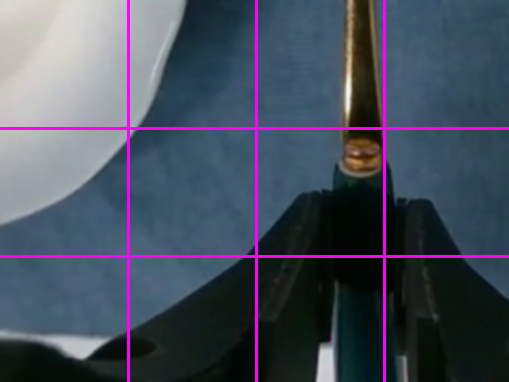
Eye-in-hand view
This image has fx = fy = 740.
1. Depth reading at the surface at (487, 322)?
About 0.082 meters.
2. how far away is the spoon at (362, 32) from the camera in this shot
About 0.133 meters.
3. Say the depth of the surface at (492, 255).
About 0.195 meters.
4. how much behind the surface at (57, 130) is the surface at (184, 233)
About 0.041 meters.
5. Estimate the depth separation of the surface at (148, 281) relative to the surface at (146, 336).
About 0.161 meters.
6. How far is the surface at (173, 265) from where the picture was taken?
About 0.238 meters.
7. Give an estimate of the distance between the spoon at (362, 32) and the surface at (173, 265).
About 0.125 meters.
